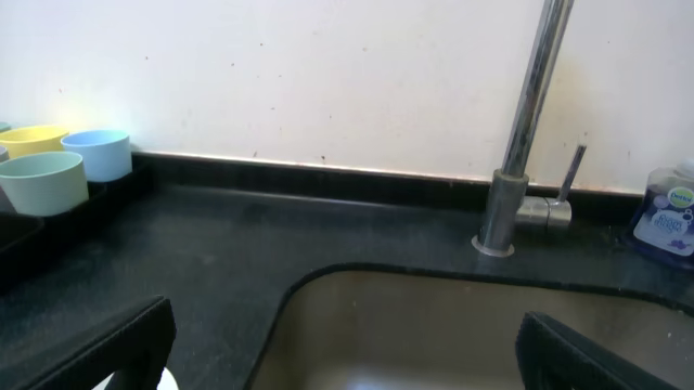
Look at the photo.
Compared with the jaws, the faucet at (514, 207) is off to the right.
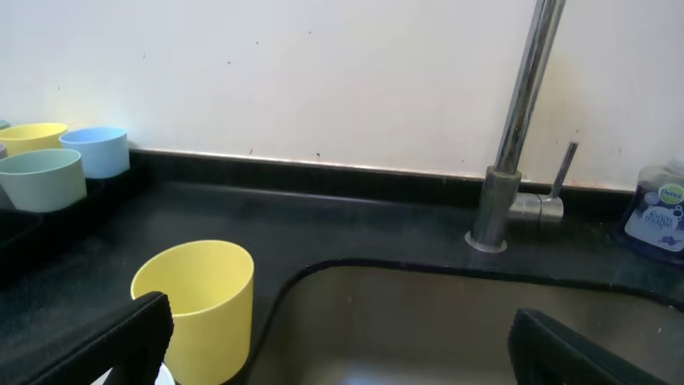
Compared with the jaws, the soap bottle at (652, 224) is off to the right.
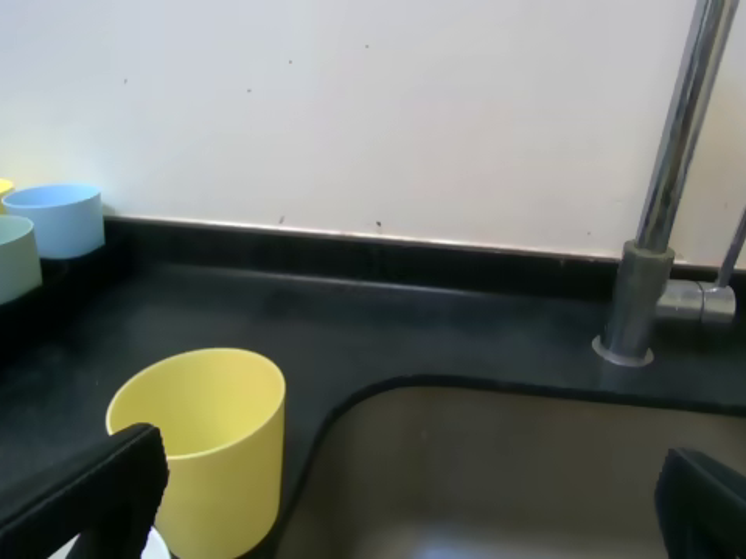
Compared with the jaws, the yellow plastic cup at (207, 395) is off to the left.
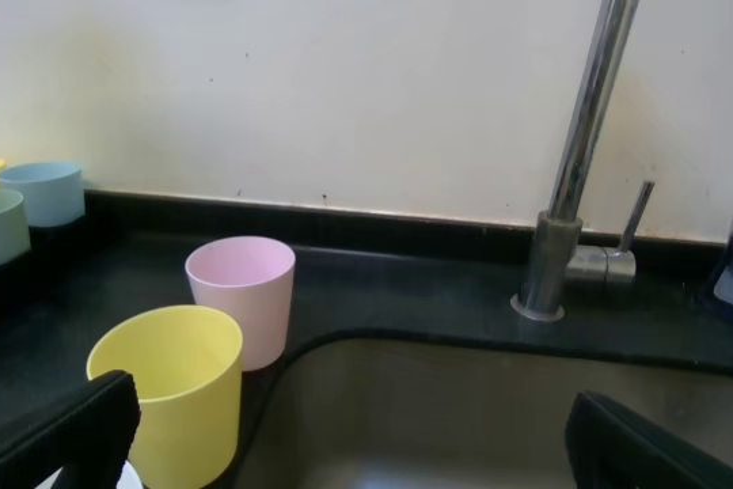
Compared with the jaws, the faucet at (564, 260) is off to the right.
